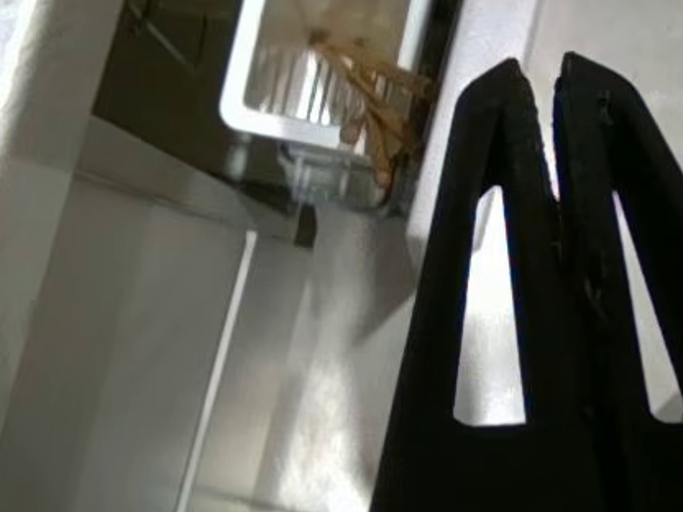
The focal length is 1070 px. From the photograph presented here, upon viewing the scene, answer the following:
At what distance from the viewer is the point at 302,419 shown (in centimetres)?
101.7

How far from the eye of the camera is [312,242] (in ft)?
3.31

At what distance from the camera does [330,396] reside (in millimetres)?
1016

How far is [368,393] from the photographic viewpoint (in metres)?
1.02
